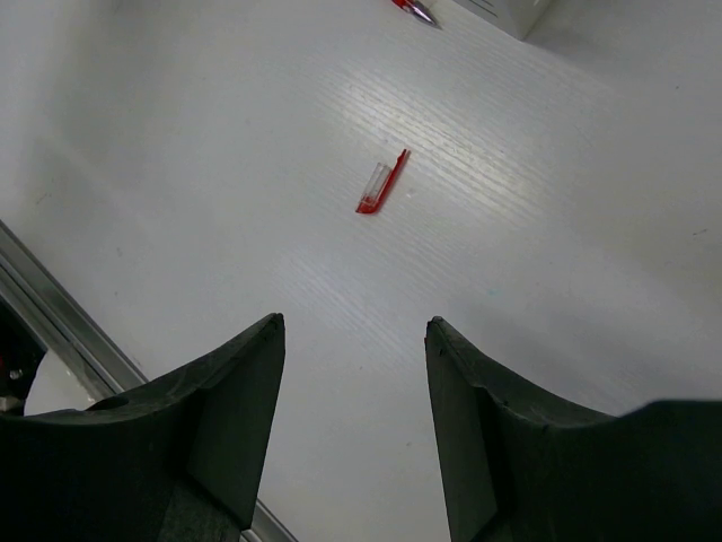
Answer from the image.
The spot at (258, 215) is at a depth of 33.2 cm.
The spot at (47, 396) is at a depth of 46.8 cm.
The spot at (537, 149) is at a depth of 24.6 cm.
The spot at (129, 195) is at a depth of 39.2 cm.
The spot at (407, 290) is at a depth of 28.7 cm.
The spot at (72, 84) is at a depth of 41.0 cm.
